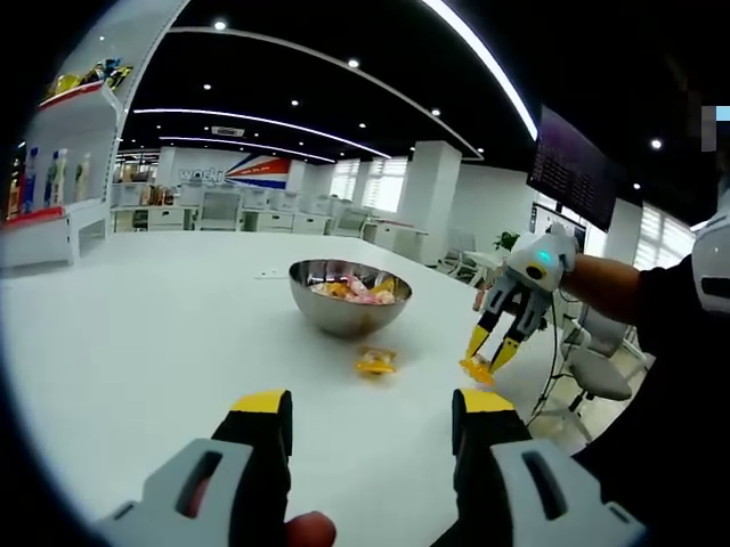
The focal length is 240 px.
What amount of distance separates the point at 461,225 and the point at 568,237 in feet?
17.214

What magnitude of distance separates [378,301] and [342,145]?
246.42 inches

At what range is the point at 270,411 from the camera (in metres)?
0.080

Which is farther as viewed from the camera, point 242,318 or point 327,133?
point 327,133

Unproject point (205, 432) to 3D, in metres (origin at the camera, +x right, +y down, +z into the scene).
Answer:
(-0.153, 0.142, 0.146)

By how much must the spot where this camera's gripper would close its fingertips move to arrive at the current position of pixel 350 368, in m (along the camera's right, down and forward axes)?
(-0.026, 0.070, 0.179)

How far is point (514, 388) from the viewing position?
0.307 meters

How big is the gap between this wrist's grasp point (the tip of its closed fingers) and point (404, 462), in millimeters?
136

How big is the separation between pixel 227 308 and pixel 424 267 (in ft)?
2.728

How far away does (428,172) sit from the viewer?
4.161 metres

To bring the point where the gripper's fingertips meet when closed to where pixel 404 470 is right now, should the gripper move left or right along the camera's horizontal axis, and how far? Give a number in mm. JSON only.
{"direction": "right", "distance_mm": 31}

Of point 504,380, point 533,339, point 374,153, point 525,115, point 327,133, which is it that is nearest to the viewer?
point 504,380

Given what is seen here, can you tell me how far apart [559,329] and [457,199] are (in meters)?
5.053

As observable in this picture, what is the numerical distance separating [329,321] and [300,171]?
7.045m

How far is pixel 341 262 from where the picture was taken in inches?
18.42

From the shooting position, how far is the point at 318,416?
0.214 metres

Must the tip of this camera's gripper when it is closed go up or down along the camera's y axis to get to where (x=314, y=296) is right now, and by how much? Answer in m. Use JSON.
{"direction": "up", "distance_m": 0.026}

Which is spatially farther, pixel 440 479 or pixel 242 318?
pixel 242 318

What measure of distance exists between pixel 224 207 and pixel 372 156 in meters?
4.759

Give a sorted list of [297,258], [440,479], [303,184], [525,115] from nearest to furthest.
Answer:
1. [440,479]
2. [297,258]
3. [525,115]
4. [303,184]

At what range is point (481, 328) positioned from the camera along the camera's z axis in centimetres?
27.4

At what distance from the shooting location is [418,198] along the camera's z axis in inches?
171.72

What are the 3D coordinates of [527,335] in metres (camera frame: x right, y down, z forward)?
(0.194, 0.072, 0.251)

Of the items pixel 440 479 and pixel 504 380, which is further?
pixel 504 380

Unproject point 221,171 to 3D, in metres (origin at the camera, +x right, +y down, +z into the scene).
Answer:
(-4.578, -3.238, 5.740)

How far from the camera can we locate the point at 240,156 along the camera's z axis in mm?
5823

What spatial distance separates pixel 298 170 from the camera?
20.643ft
